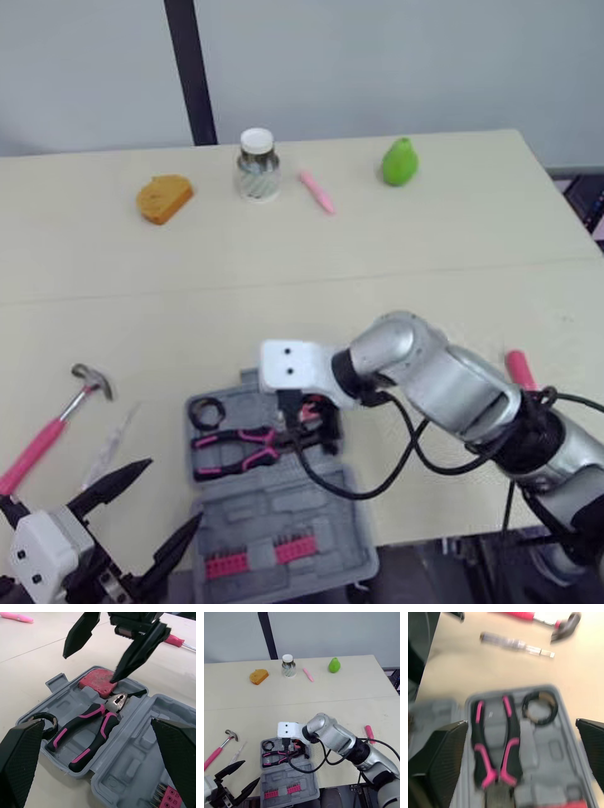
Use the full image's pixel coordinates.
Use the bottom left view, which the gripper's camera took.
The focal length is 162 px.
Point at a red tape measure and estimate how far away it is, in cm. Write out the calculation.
Pixel: (96, 681)
Edges: (86, 675), (114, 687)
Apparent span = √((114 - 86)² + (687 - 675)²) = 30 px
True span ≈ 5.7 cm
Distance = focal length × true span / apparent span = 162 × 5.7 / 30 = 30.8 cm
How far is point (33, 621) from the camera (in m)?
0.52
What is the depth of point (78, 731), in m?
0.22
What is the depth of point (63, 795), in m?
0.17
